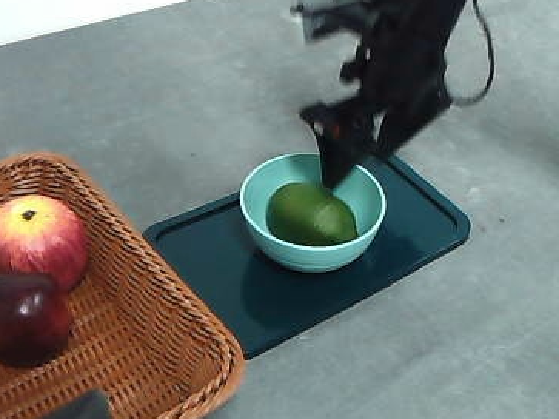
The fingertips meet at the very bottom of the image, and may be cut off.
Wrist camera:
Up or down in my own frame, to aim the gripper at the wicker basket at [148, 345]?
It's down.
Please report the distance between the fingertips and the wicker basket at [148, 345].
The wicker basket at [148, 345] is 420 mm away.
